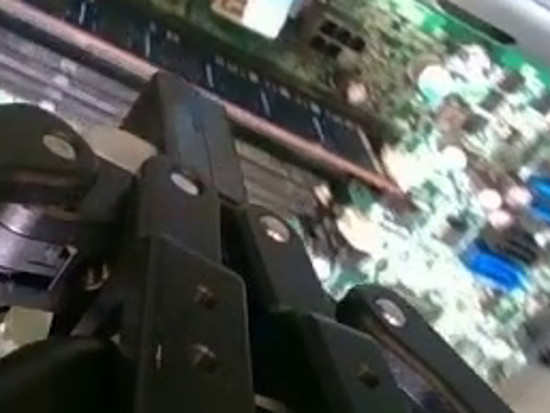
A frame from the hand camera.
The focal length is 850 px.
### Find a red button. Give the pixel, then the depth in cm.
I can't answer that: there isn't a red button in the photo.

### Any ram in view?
Yes

